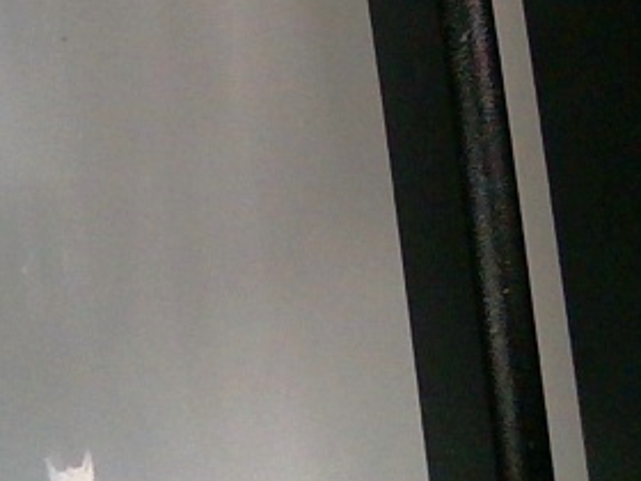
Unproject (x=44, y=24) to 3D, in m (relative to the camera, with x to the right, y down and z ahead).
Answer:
(-0.074, -0.058, 0.236)

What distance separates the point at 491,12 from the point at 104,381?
17.7cm

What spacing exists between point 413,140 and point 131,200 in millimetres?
162

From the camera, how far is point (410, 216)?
3.86 inches

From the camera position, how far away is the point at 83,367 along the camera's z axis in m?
0.24

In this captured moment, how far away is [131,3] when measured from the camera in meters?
0.25

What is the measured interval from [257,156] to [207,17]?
4.3cm

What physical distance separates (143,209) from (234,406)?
0.06 metres

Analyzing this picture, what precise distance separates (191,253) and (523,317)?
173mm

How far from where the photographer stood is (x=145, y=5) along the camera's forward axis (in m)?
0.25

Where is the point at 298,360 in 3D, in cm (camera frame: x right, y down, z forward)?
(-0.7, 3.5, 26.9)

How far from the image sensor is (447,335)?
94 mm

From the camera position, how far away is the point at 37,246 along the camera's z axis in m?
0.23

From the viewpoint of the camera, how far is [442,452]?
9.7cm

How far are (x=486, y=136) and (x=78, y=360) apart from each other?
0.566 feet

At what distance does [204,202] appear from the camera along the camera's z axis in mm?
257

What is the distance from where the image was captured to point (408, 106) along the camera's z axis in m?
0.10

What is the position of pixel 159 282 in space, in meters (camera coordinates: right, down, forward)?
(-0.045, 0.012, 0.248)
